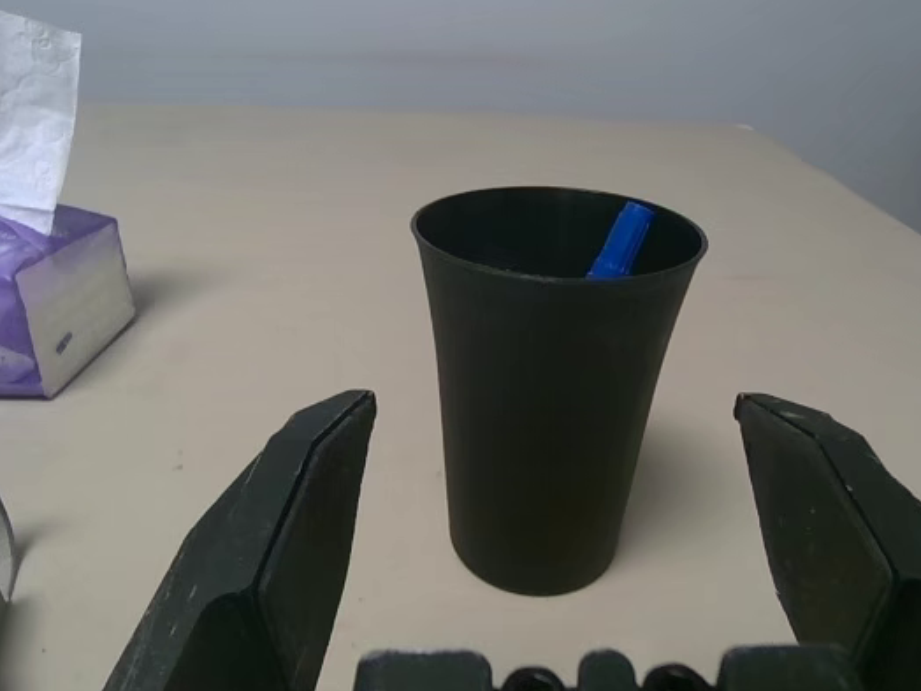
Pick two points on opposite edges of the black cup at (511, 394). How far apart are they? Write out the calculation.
Real span ≈ 12.8 cm
Edges: (462, 559), (572, 190)
Span in the image = √((572 - 462)² + (559 - 190)²) = 385 px
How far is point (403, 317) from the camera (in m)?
0.405
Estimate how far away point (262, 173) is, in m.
0.686
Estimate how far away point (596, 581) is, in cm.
23.1
